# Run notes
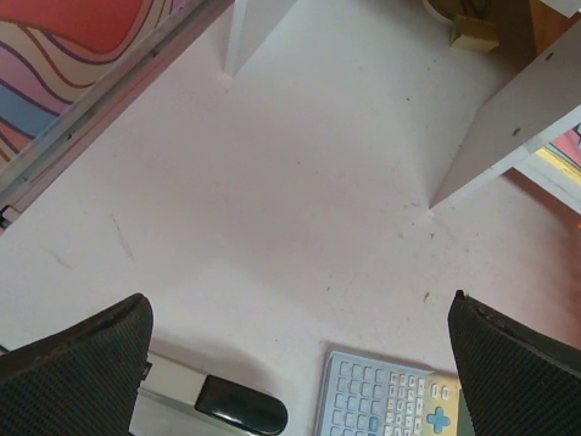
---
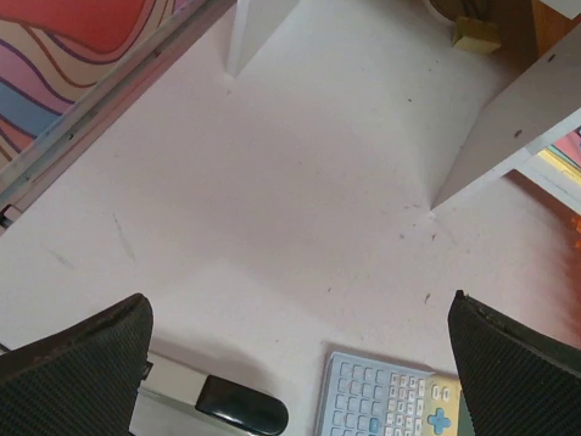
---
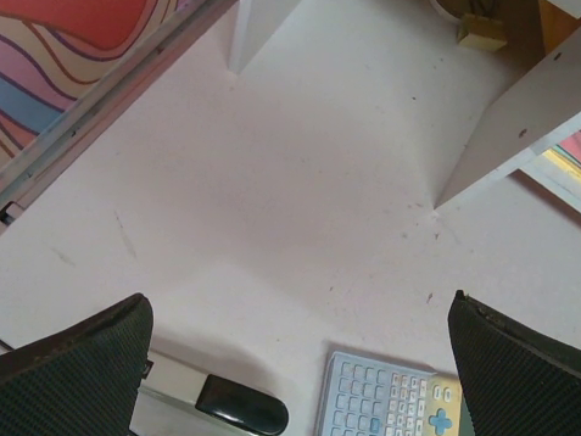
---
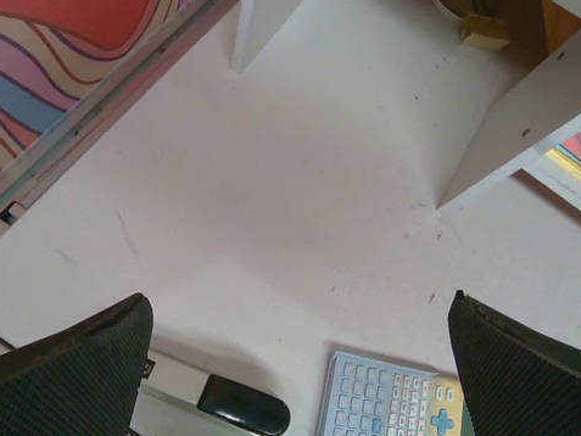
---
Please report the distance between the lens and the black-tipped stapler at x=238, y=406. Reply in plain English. About 328 mm from the camera.
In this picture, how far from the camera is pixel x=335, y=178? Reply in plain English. It's 461 mm away.
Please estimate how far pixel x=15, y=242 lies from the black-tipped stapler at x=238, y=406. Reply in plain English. About 218 mm, straight-line.
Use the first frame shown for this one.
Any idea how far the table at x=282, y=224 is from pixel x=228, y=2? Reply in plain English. ~277 mm
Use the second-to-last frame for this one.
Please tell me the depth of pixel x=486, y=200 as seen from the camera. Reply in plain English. Approximately 496 mm.
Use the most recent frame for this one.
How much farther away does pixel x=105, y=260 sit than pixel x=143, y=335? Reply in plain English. That's about 250 mm.
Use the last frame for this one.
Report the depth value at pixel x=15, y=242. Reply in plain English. Its depth is about 380 mm.
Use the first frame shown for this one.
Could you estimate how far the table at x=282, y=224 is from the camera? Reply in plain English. The camera is 437 mm from the table at x=282, y=224.
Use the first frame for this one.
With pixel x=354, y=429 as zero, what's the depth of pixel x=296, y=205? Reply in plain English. Close to 74 mm.
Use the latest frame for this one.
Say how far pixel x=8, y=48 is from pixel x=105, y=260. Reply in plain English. ~172 mm
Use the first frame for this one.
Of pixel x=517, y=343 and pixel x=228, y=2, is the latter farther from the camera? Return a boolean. true
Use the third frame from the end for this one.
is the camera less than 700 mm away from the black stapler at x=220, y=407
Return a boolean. true
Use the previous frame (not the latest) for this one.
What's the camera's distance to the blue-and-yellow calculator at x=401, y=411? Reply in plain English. Looks like 384 mm.
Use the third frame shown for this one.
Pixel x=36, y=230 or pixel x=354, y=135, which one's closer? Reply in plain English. Pixel x=36, y=230 is closest.
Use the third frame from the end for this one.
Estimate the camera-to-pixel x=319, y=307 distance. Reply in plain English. Looks like 418 mm.
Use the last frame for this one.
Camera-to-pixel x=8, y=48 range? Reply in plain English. Close to 364 mm.
